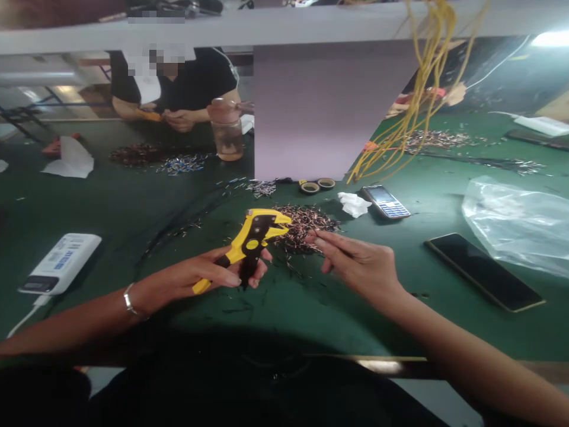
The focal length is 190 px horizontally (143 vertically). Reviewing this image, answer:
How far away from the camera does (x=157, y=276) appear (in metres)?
0.222

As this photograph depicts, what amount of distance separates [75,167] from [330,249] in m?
0.740

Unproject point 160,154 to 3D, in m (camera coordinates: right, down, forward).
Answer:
(-0.409, -0.256, 0.556)

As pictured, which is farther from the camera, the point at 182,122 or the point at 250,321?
the point at 182,122

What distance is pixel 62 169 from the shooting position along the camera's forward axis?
0.447 meters

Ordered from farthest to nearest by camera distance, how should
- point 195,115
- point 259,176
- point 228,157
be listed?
1. point 195,115
2. point 228,157
3. point 259,176

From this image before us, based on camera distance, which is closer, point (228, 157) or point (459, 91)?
point (228, 157)

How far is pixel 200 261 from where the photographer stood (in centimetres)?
22.1

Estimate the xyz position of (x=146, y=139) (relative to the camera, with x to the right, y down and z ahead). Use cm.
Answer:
(-52.3, -37.1, 63.1)

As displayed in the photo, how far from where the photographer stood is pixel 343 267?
0.781 feet

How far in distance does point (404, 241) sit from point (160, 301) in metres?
0.467

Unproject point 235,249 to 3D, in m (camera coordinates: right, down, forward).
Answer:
(-0.063, 0.060, 0.230)

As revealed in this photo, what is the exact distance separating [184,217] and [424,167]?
0.684 metres

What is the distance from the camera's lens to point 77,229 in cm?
35.9

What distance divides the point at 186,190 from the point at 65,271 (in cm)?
32.6

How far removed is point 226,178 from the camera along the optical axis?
0.504 metres

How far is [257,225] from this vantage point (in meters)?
0.227

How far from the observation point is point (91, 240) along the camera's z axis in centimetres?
32.3

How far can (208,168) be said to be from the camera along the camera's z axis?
52.8 centimetres

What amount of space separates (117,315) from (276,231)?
25.2 centimetres

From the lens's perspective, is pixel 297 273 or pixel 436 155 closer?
pixel 297 273

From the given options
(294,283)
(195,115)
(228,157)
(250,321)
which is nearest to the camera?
(250,321)

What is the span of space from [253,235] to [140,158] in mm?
572
